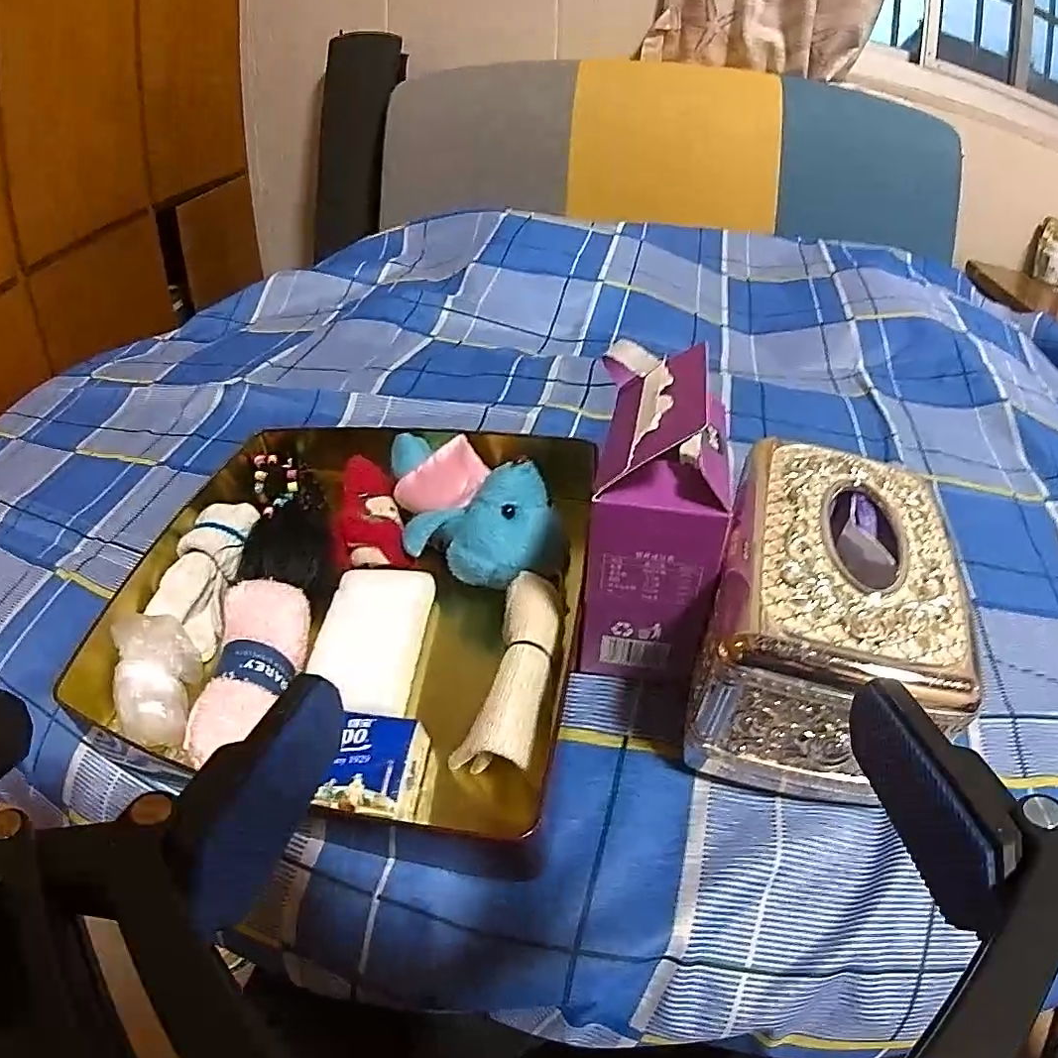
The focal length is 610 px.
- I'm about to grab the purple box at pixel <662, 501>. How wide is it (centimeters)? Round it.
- Close to 6 cm.
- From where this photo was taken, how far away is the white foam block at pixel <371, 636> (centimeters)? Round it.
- About 31 cm from the camera.
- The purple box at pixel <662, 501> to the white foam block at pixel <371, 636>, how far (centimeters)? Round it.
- roughly 17 cm
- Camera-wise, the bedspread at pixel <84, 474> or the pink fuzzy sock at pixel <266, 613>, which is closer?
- Should be the pink fuzzy sock.
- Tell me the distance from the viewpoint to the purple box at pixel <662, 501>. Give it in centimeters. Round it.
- The camera is 25 cm from the purple box at pixel <662, 501>.
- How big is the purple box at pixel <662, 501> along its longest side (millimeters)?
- Estimated 163 mm.
